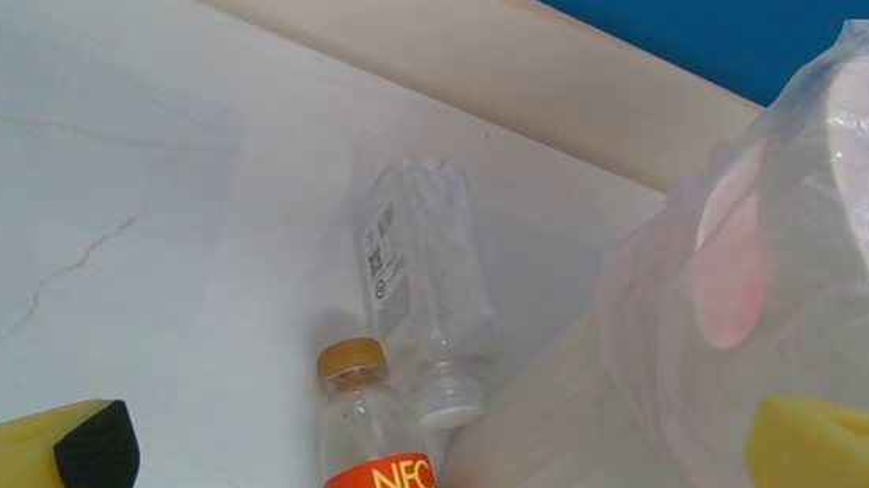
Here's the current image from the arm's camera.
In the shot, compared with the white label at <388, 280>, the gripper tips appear lower.
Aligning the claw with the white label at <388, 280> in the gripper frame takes 1.2 inches left and 5.7 inches down.
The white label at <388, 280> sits 11.9 inches from the gripper's fingertips.
